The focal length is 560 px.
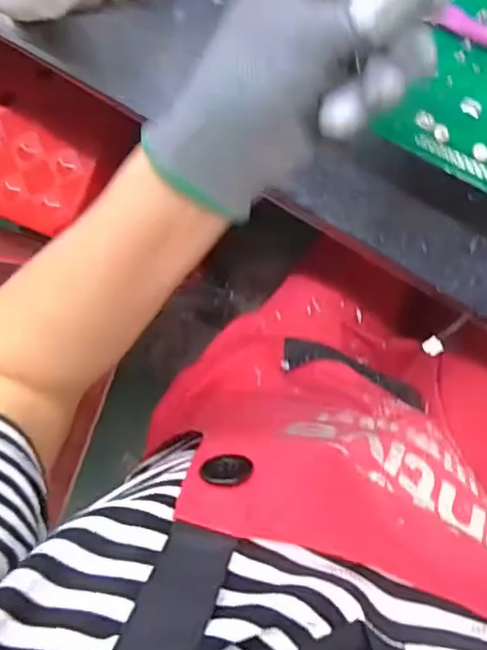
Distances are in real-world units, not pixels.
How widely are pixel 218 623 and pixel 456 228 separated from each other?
0.29 m

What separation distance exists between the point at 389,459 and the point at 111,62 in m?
0.37

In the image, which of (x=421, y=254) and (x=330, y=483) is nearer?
(x=330, y=483)

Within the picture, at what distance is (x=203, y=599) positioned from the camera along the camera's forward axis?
219mm

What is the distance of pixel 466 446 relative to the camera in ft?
1.67

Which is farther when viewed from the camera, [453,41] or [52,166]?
[52,166]

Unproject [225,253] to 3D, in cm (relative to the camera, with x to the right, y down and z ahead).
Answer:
(-2.6, -14.8, 111.9)

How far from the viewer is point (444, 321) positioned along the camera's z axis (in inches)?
22.05

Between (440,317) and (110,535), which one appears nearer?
(110,535)

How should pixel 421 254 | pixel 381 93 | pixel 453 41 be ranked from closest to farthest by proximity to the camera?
1. pixel 381 93
2. pixel 453 41
3. pixel 421 254

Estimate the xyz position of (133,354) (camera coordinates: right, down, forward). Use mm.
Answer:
(-203, 49, 1137)

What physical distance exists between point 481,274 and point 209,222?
0.689ft

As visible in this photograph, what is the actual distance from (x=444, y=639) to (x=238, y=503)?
10.0 centimetres

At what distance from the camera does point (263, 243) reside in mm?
1132

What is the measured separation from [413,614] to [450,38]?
306 mm

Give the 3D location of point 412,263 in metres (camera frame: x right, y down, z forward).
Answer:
(0.125, -0.046, 0.390)

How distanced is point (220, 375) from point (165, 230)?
0.30 metres

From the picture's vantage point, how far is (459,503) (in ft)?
1.07

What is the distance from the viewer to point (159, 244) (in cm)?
29.1

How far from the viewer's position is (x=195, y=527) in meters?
0.24

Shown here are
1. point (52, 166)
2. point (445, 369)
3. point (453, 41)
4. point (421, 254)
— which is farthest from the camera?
point (52, 166)

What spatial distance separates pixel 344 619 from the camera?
22.8 centimetres

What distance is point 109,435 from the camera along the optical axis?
115.0 centimetres
